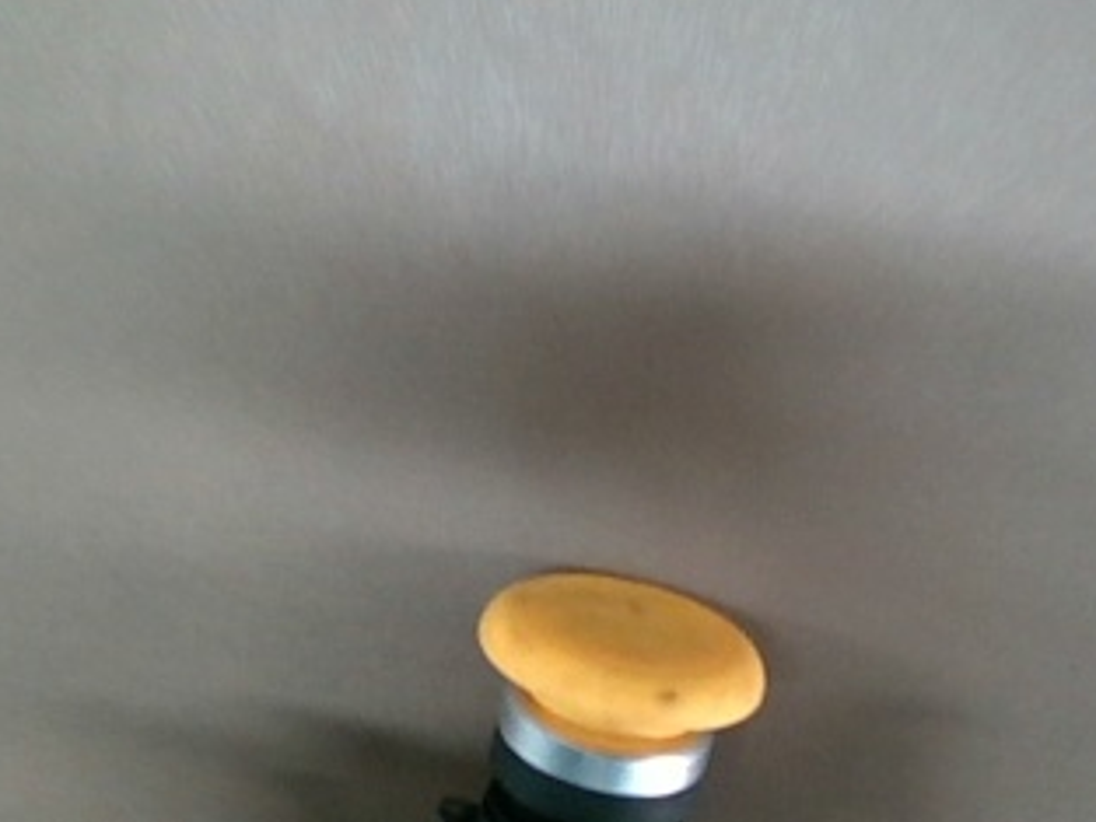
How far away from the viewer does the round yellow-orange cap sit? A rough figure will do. 7in
